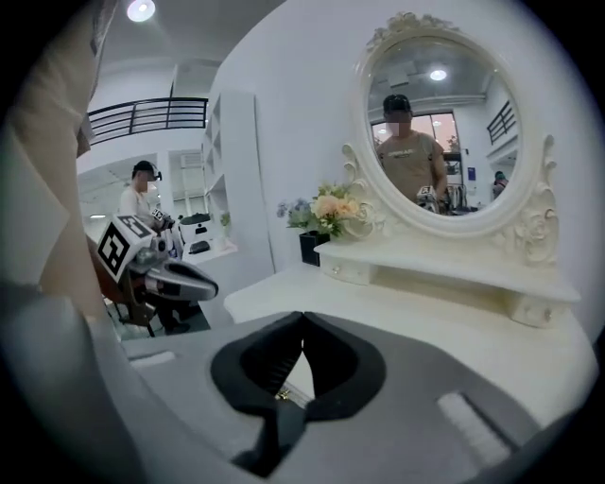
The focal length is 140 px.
Depth estimate for pixel [365, 323], please. Roughly is fine. -> 263 millimeters
How far off is pixel [388, 138] from whoever took this picture? Roughly is fine. -> 351 millimeters
Need the farther of pixel [342, 131] and pixel [356, 114] from the camera. -> pixel [342, 131]
Estimate how far from the lens pixel [295, 286] is. Roughly is fine. -> 437 millimeters
Determine the distance from pixel [356, 114] to pixel [197, 306]. Roughly is fine. -> 2224 millimeters
From where this photo was taken, how far away is pixel [337, 302]? Roughly is fine. -> 345 millimeters
Depth to pixel [197, 306], please. Roughly is fine. -> 1447 millimeters
